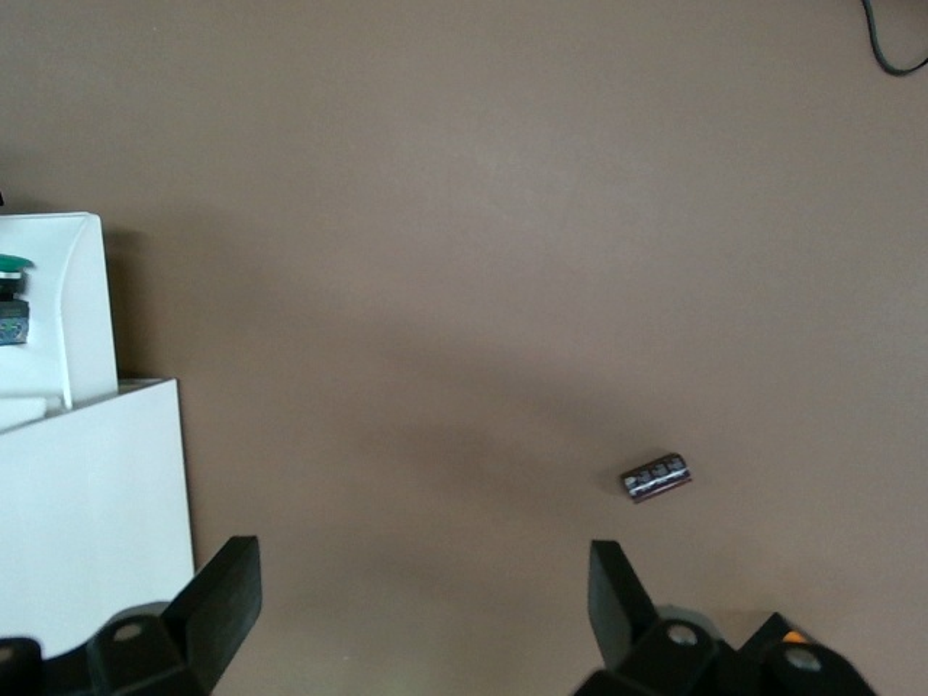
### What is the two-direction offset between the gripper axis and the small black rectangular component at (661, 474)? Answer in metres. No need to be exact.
Right: 0.20 m; down: 0.11 m

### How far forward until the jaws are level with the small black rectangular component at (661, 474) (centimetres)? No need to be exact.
Approximately 37 cm

